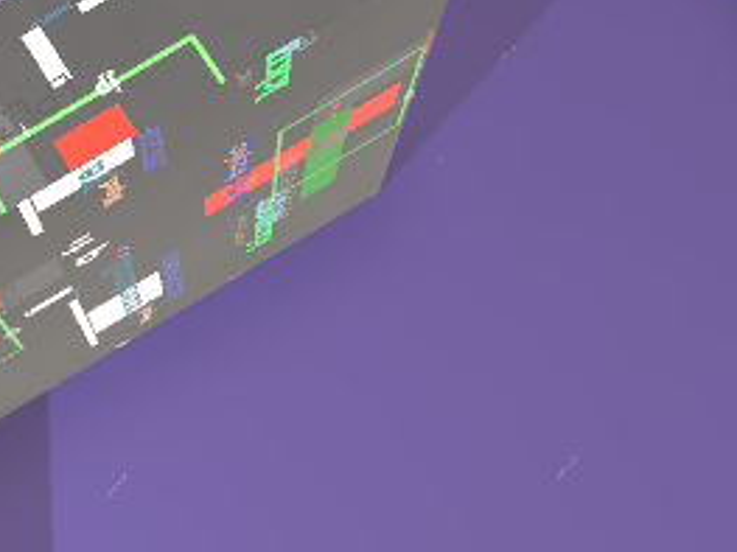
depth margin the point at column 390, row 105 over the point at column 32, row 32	0.11 m.
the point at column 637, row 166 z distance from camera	0.57 m.
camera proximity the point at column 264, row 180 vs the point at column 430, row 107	The point at column 264, row 180.
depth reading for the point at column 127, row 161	0.34 m.
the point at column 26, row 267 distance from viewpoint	0.36 m.
